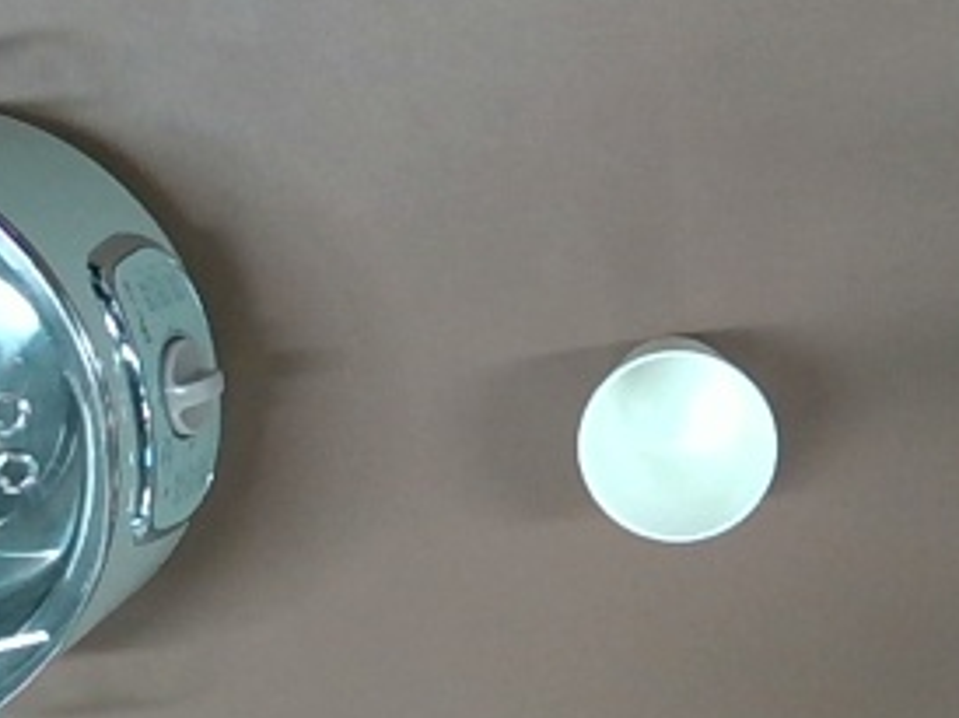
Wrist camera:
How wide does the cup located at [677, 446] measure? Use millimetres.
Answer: About 78 millimetres, judging by the image.
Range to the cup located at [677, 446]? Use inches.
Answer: 21.0 inches, roughly.
